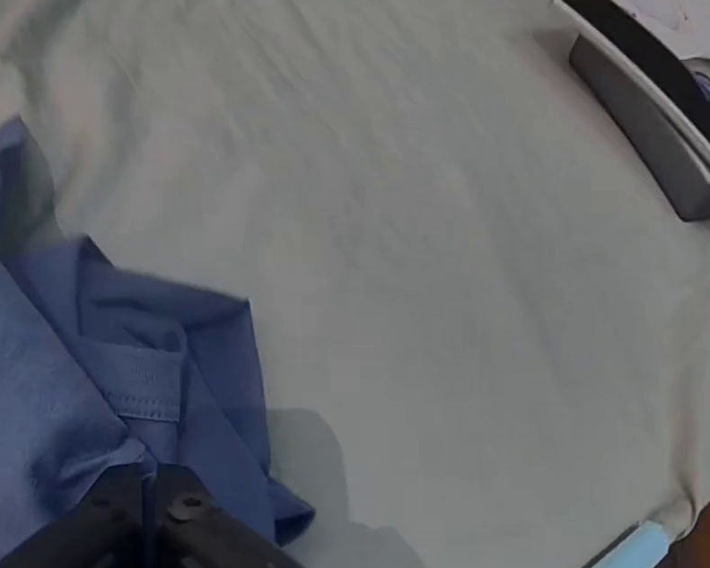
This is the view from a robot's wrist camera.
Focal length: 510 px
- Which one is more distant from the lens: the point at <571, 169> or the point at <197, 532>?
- The point at <571, 169>.
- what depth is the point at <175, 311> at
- 16.7 centimeters.
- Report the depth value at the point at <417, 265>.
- 21.3 centimeters.
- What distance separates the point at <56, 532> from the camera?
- 6.7 centimeters.
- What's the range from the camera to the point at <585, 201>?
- 25.7 centimeters.
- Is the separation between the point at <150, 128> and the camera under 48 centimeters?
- Yes.
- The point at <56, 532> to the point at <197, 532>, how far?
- 2.3 centimeters.
